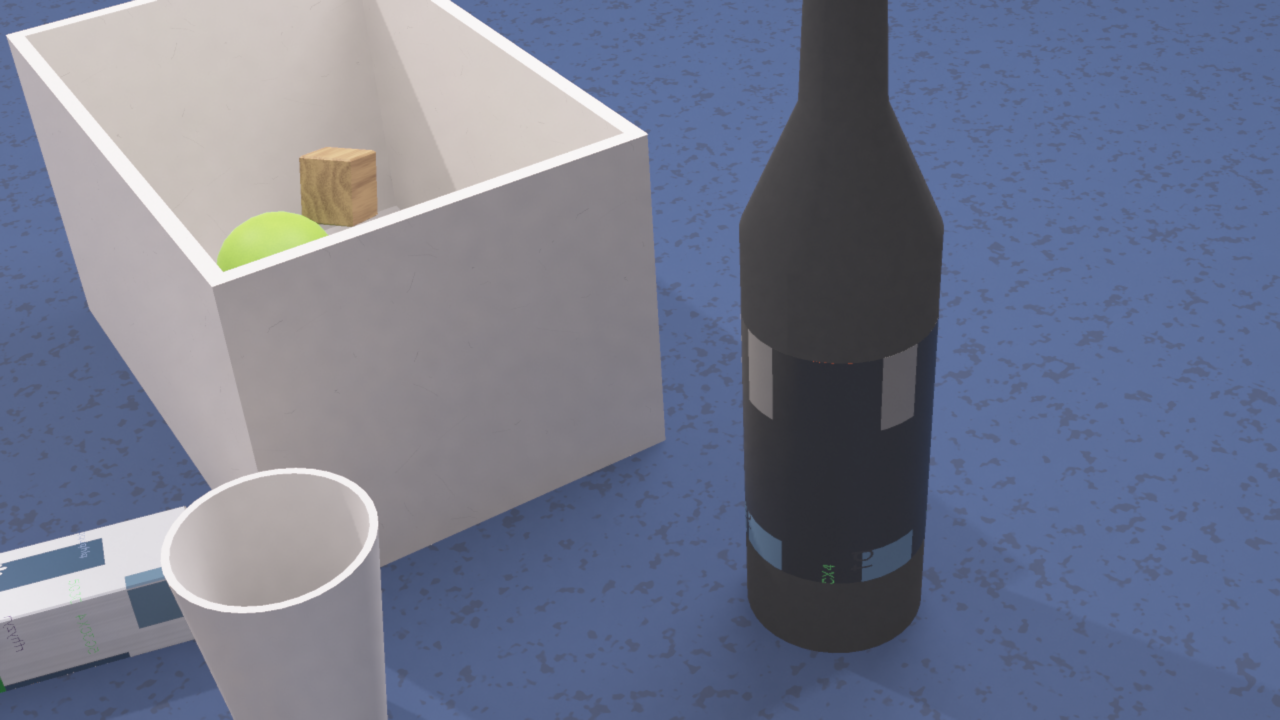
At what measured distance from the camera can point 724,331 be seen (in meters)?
0.88

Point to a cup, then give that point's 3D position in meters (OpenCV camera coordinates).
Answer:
(278, 562), at (-0.145, 0.081, 0.647)

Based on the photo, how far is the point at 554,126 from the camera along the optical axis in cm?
76.6

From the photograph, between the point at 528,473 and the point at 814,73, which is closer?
the point at 814,73

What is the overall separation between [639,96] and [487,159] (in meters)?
0.29

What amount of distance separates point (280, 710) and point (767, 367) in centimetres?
22.3

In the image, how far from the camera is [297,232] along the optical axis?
0.80 meters

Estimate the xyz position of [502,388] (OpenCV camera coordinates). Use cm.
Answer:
(-6.2, 1.3, 72.9)

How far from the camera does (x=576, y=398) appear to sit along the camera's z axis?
2.483ft

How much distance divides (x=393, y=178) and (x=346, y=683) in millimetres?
450

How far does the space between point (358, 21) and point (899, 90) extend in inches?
14.94

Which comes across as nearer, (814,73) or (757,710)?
(814,73)

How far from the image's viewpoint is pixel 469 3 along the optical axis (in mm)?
1265

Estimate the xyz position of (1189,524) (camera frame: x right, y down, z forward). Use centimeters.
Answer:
(24.9, 7.5, 73.3)

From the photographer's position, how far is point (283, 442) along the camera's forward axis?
2.219 feet

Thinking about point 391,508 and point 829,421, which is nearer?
point 829,421

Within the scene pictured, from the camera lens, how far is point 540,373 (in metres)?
0.74

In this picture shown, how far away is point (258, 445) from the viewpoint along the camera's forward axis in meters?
0.67
